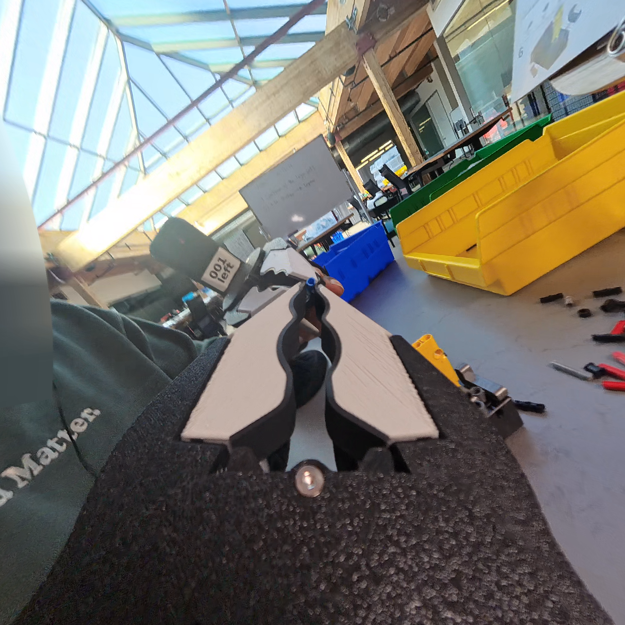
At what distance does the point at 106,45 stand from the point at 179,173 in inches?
79.26

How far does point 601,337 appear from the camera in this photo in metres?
0.184

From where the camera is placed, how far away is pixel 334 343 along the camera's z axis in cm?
9.9

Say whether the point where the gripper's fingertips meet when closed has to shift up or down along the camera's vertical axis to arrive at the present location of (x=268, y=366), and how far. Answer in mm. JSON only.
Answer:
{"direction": "down", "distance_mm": 31}

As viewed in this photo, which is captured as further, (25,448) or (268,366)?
(25,448)

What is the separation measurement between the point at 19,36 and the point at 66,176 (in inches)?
78.47

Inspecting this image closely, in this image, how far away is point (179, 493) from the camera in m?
0.050

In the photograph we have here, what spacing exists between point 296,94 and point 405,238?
5.381 meters

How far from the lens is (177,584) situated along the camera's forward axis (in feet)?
0.130

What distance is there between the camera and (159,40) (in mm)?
4422

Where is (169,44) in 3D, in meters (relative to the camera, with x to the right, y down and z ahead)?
(-2.473, -4.640, 4.533)

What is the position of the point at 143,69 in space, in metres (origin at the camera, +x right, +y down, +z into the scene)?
(-3.086, -4.421, 4.777)

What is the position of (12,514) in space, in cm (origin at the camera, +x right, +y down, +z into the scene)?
(-19.0, 12.8, 16.6)

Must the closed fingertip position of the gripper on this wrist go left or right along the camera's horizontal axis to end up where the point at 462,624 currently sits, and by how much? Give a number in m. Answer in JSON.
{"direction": "right", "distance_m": 0.021}

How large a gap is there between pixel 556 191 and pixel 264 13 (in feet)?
21.021

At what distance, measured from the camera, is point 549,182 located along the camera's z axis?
24.4cm

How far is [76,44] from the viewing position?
3.836 meters

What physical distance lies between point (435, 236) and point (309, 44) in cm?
674.7

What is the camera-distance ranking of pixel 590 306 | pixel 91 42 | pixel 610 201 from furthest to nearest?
pixel 91 42 > pixel 610 201 > pixel 590 306

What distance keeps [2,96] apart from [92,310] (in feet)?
18.792

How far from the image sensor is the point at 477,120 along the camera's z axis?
480.9cm

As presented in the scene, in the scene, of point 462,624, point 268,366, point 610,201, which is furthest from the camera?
point 610,201

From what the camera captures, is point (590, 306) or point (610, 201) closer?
point (590, 306)

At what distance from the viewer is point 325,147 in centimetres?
236.0

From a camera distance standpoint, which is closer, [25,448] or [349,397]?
[349,397]

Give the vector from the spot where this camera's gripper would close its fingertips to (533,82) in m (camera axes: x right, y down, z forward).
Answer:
(0.195, -0.189, 0.079)

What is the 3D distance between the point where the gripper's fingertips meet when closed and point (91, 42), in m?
6.544
